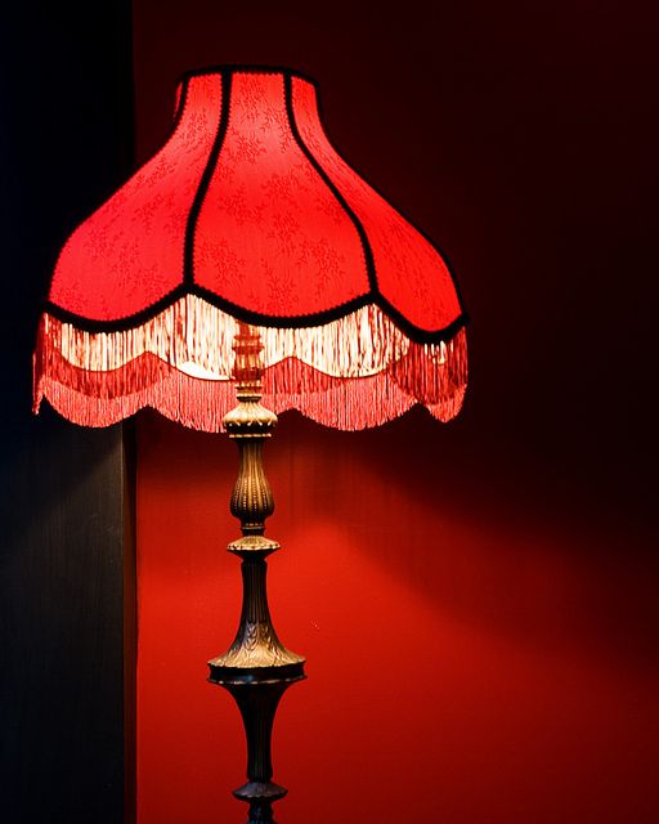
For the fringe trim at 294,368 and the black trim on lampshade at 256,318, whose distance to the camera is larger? fringe trim
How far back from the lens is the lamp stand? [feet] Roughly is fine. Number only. 7
